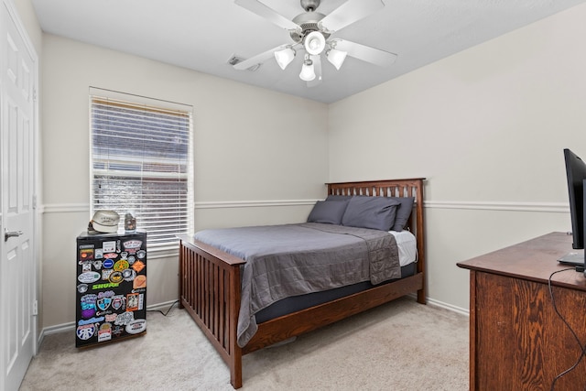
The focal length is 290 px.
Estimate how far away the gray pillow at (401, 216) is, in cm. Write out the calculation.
Edge pixels: (404, 197), (401, 231)
Actual size: about 35.2 cm
Size in the image = sqrt((404 - 401)^2 + (231 - 197)^2) = 34 px
Depth = focal length * actual size / size in the image = 290 * 35.2 / 34 = 300.2 cm
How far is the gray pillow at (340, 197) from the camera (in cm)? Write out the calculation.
Edge pixels: (326, 197), (351, 198)
Actual size: about 32.5 cm
Size in the image = sqrt((351 - 326)^2 + (198 - 197)^2) = 25 px
Depth = focal length * actual size / size in the image = 290 * 32.5 / 25 = 377.0 cm
